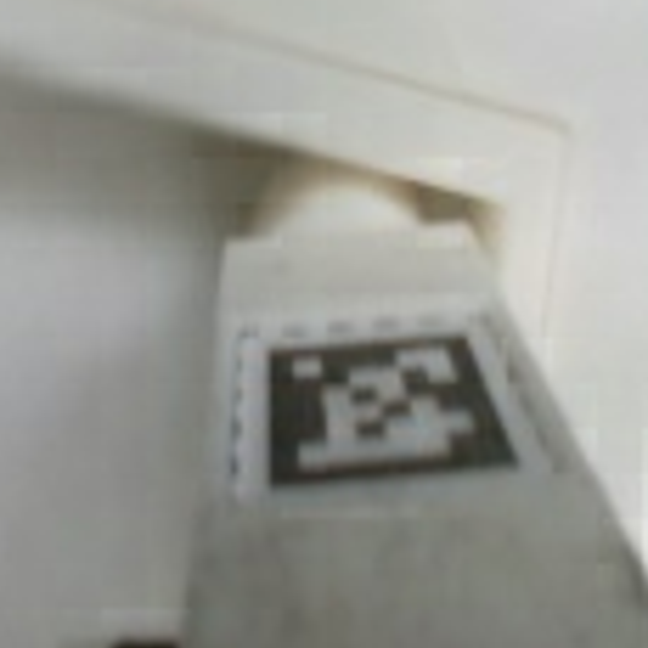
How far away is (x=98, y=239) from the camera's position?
0.14m

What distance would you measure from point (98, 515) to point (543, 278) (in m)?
0.08

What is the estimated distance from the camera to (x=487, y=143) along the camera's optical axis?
0.11 metres

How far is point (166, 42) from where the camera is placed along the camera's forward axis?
11.1cm

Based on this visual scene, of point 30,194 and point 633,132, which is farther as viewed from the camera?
point 30,194

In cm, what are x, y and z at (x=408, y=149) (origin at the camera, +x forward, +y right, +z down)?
(11.4, 1.1, -1.3)

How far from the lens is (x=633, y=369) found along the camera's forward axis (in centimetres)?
11.9

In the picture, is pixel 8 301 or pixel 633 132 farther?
pixel 8 301

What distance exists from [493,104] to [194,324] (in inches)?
2.20

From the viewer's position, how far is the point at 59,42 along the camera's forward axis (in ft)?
0.36

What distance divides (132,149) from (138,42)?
0.101 ft

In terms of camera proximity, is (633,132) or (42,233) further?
(42,233)

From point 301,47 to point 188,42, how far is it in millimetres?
14

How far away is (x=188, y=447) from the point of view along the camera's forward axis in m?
0.15

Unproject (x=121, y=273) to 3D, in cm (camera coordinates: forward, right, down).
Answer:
(14.4, -3.3, -0.5)

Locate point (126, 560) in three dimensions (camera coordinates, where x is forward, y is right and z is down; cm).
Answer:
(15.2, -3.3, 2.2)

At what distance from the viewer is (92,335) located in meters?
0.14

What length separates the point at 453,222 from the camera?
0.12 metres

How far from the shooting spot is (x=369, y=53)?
11.2cm

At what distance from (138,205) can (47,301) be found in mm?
17
